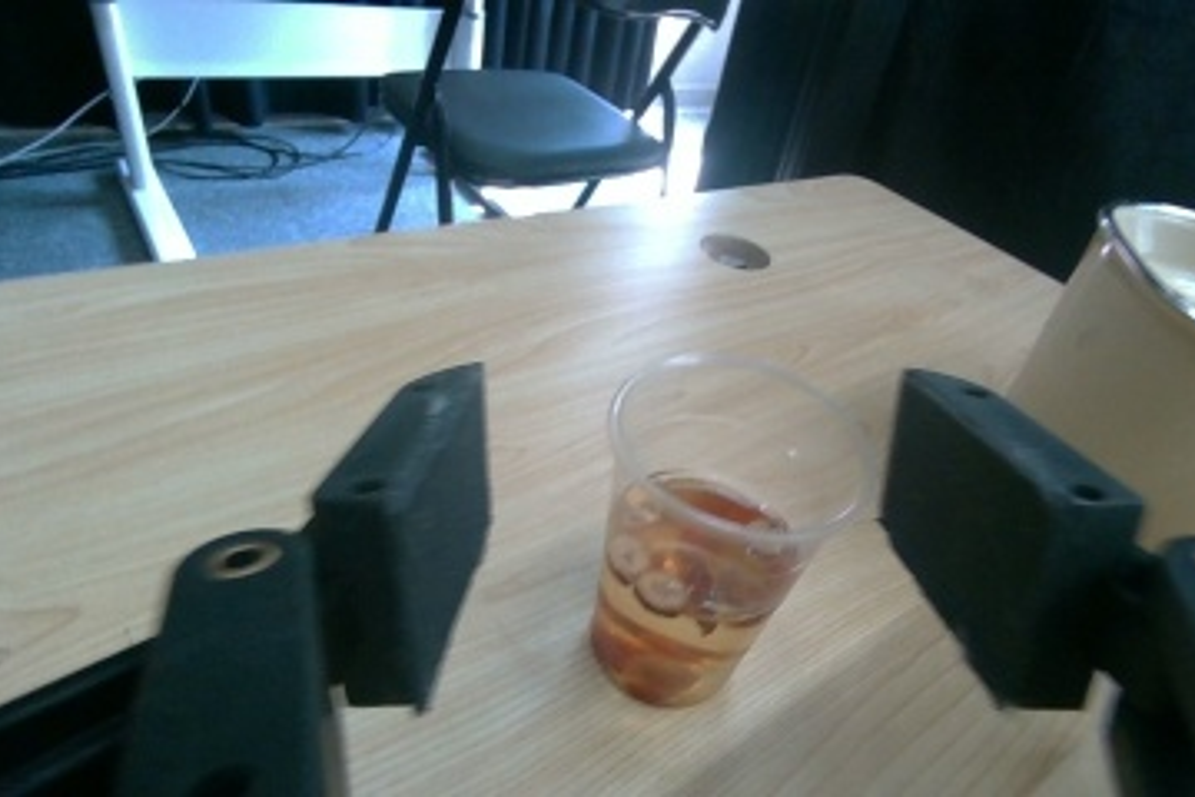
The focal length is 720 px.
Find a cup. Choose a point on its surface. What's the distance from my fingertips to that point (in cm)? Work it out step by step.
Where the fingertips would meet: at (685, 447), depth ~ 11.4 cm
Cup: at (745, 456), depth ~ 22.2 cm
Forward = object depth - fingertip depth = 22.2 - 11.4 = 10.8 cm
Right of the fingertips ~ 2.8 cm
Down from the fingertips ~ 1.0 cm
Distance = sqrt(forward**2 + right**2 + down**2) = sqrt(10.8**2 + 2.8**2 + 1.0**2) = 11.2 cm
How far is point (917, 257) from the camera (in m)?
0.544
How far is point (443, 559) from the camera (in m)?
0.082
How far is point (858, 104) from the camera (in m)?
1.471
